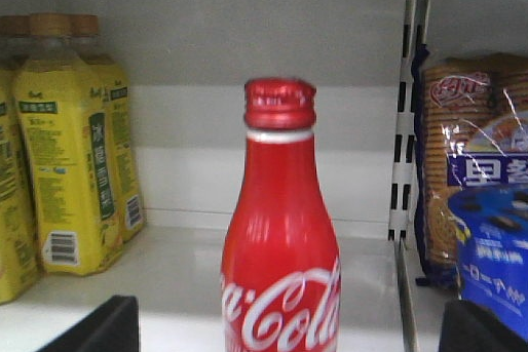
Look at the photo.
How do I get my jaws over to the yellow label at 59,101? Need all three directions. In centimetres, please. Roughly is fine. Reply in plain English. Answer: About 18 centimeters left, 1 centimeter up and 30 centimeters forward.
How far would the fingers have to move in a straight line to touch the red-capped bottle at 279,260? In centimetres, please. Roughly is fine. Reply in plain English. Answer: Close to 8 centimeters.
